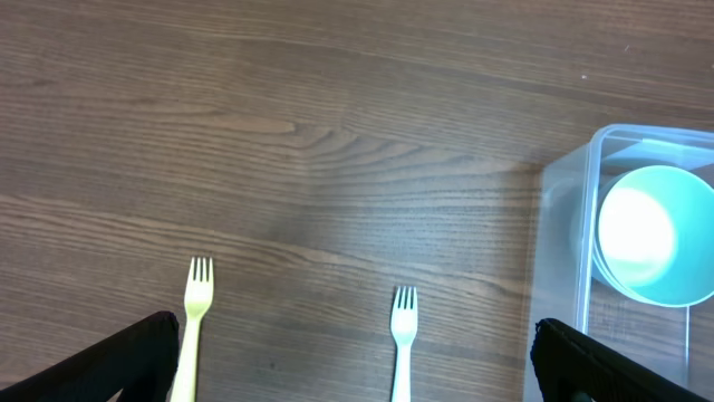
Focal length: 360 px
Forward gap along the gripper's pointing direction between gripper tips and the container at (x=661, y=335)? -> 19.4 cm
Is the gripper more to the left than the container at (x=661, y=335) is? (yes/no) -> yes
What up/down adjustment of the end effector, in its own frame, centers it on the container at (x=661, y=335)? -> 20.6 cm down
